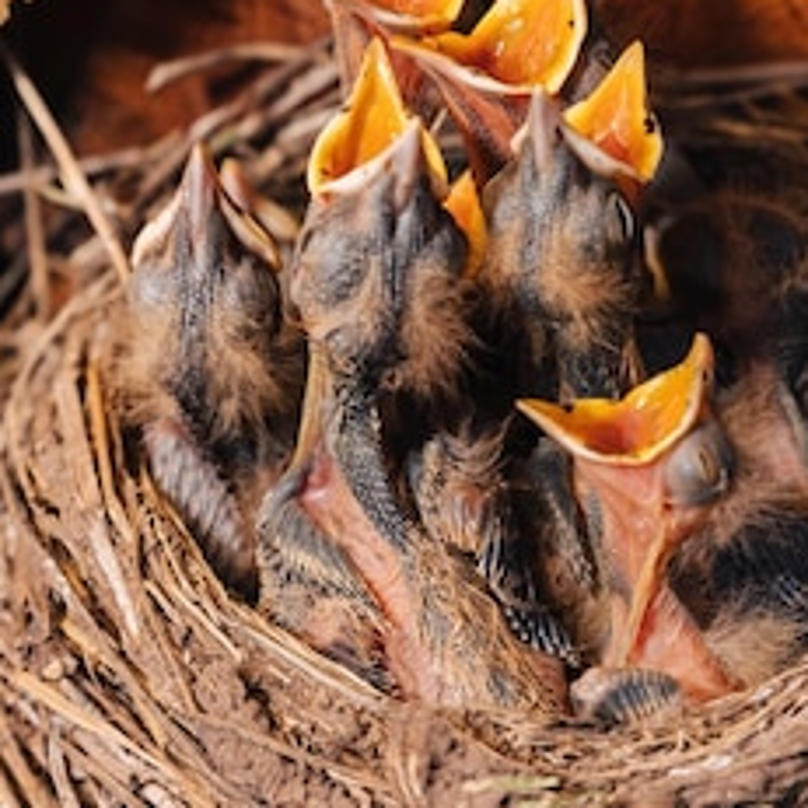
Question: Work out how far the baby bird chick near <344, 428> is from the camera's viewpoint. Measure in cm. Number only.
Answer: 34.2

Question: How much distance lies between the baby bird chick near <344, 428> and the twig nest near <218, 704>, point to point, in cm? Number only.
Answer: 2.9

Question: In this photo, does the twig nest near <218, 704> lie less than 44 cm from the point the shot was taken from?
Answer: yes

